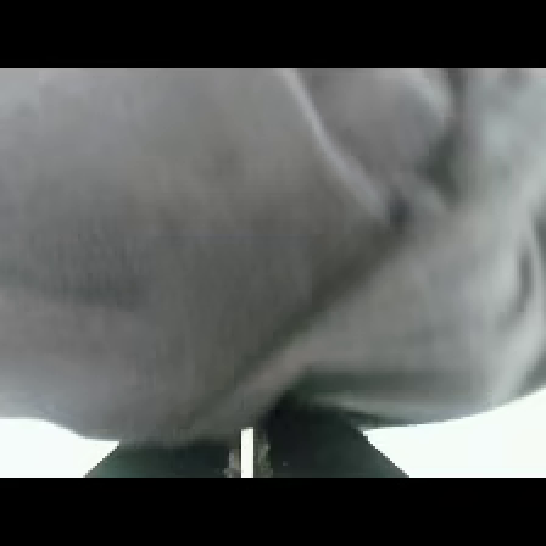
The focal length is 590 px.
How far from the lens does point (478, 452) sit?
0.338 meters

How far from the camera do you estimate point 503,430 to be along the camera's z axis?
349 millimetres
